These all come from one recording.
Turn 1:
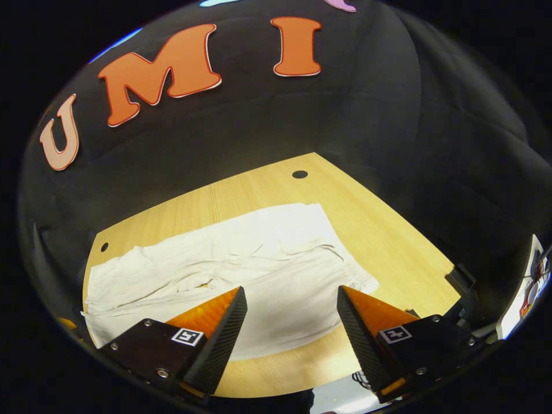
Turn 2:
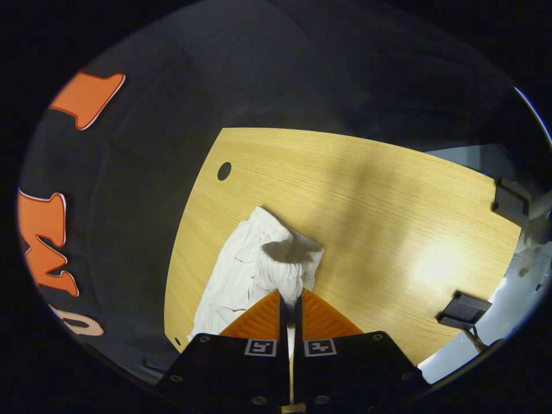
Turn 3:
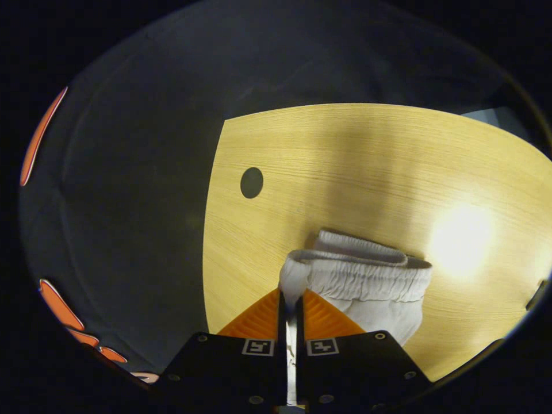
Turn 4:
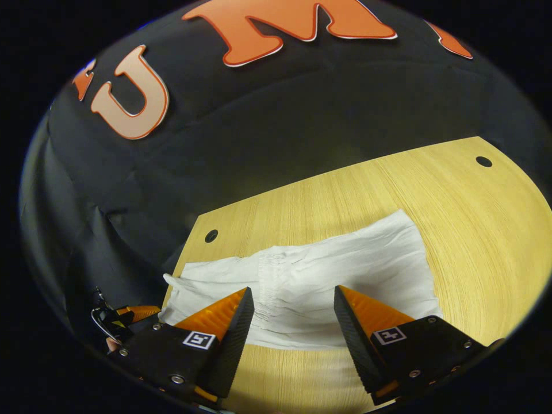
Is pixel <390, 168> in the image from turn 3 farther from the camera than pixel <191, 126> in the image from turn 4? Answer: no
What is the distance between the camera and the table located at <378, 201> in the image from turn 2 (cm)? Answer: 23.7 centimeters
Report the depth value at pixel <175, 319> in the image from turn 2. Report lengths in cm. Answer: 50.3 centimeters
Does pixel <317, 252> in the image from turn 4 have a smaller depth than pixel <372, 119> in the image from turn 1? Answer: yes
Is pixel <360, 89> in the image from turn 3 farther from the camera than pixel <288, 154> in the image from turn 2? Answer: yes
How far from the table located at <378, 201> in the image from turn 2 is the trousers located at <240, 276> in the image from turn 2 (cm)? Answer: 29.5 centimeters
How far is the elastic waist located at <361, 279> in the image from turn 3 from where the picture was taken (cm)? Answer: 15.8 centimeters
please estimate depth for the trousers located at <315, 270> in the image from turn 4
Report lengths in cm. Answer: 29.1 centimeters
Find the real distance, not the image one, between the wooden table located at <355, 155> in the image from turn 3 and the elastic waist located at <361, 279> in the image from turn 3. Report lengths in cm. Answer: 16.0 centimeters
